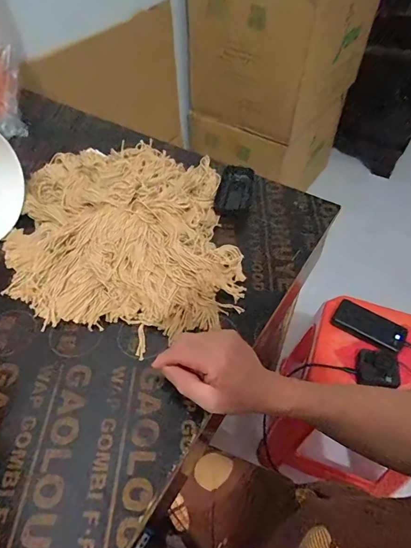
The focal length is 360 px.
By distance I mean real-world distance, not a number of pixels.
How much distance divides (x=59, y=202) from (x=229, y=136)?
1.057 meters

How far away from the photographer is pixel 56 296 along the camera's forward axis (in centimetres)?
45.6

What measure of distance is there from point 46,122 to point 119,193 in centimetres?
32.3

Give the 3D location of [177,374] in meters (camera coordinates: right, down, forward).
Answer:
(-0.028, 0.102, 0.362)

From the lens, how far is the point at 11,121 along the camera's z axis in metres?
0.687

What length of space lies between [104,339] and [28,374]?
9.1cm

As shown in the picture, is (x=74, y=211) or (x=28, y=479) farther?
(x=74, y=211)

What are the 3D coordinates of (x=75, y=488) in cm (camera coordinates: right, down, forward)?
(-12.0, 19.8, 32.7)

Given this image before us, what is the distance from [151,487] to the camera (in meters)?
0.331

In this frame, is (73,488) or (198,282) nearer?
(73,488)

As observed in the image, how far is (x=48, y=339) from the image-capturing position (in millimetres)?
434

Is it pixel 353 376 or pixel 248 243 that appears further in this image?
pixel 353 376

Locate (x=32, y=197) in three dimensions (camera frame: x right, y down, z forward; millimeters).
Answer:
(-269, -118, 567)

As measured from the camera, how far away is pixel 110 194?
519 mm

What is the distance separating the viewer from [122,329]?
0.441 meters

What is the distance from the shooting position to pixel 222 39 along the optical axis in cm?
130.1

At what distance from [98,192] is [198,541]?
0.525 metres

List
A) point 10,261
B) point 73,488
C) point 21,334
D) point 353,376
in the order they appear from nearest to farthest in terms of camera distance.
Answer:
point 73,488
point 21,334
point 10,261
point 353,376

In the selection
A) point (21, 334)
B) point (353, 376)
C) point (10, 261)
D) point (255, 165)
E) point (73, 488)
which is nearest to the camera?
point (73, 488)

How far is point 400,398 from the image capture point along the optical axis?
1.320 ft

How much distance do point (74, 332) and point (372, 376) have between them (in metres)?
0.615

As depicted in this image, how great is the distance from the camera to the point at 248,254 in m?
0.525

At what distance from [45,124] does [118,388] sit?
56.5cm
